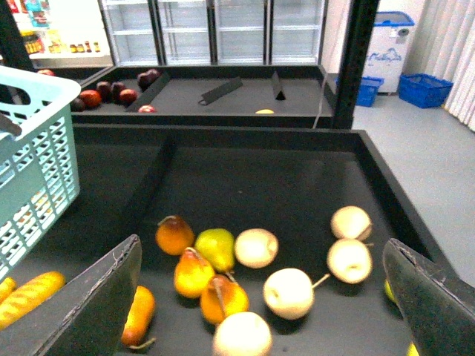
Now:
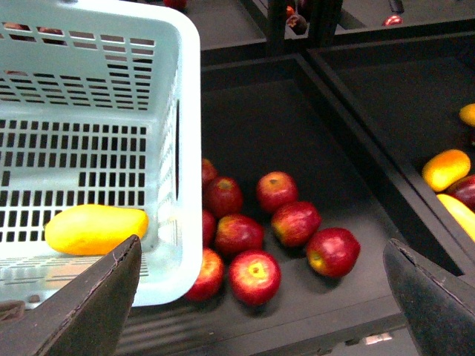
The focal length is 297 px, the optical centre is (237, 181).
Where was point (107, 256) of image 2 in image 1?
on the gripper
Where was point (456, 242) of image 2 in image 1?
out of view
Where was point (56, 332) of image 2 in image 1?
on the gripper
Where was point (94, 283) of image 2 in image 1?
on the gripper
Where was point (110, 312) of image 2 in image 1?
on the gripper
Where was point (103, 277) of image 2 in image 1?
on the gripper
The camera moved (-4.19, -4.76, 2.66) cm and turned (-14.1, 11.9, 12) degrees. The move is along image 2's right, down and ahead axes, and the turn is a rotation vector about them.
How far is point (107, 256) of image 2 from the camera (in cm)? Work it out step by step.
In image 1: it moves with the camera, so can't triangulate
Depth ~ 8.5 cm
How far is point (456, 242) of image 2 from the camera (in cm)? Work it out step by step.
In image 1: out of view, so can't triangulate
Depth ~ 45.2 cm
